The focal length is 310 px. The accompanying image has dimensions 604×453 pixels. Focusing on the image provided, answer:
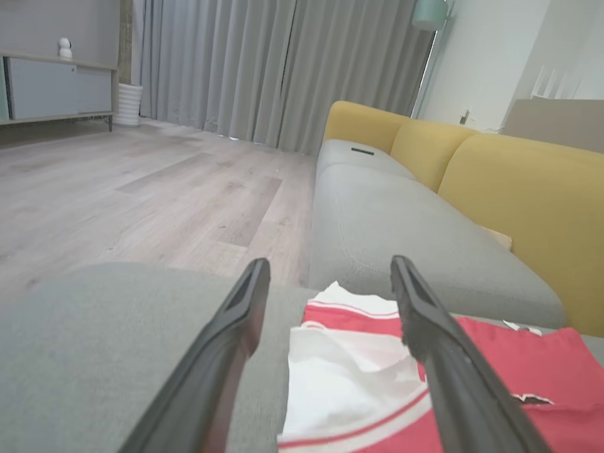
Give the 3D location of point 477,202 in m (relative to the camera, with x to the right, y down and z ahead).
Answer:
(0.716, -0.097, 1.198)

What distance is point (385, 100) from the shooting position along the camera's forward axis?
3.49 m

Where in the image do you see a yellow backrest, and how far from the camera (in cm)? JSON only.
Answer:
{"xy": [585, 220], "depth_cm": 69.5}

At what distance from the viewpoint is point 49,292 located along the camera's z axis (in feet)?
1.16

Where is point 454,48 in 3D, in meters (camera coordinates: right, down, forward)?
(1.347, -1.578, 2.643)

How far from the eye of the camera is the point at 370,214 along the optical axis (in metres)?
0.85

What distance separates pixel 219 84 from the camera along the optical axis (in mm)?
3548

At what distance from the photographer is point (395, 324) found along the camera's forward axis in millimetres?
374

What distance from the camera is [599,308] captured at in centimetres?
60.9

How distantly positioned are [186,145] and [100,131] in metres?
0.67

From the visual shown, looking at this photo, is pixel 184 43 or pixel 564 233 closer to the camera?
pixel 564 233

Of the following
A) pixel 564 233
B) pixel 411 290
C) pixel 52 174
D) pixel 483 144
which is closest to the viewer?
pixel 411 290

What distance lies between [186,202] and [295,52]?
2.54m

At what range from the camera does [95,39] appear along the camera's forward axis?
274.1 cm

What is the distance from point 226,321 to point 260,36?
12.700 feet

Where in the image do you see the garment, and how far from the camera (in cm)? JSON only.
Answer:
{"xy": [523, 371], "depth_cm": 32.8}

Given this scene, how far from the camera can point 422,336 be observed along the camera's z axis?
0.245 ft

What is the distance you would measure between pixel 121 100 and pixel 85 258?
239.5 cm

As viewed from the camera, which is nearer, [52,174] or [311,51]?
[52,174]
